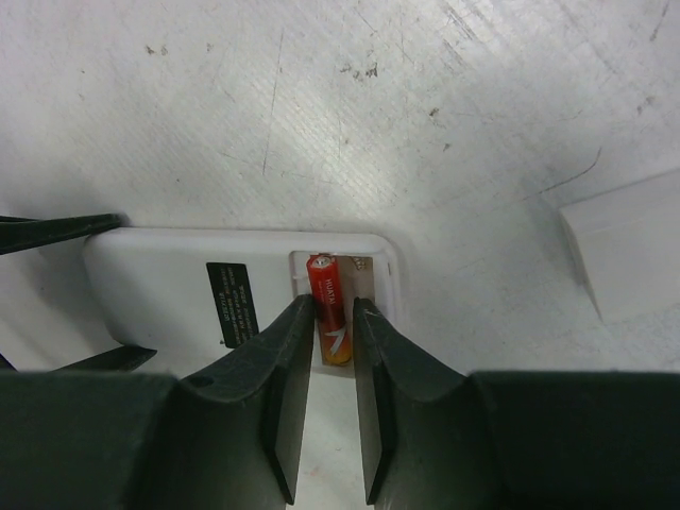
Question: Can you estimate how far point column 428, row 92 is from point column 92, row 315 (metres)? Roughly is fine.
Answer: 0.19 metres.

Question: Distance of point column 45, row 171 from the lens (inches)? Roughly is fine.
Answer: 7 inches.

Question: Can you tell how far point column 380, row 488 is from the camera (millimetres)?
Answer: 80 millimetres.

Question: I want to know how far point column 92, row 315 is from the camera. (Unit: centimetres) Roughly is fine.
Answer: 21 centimetres.

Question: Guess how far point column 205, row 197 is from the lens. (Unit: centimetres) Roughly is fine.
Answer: 17 centimetres.

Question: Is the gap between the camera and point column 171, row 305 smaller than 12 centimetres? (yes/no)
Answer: No.

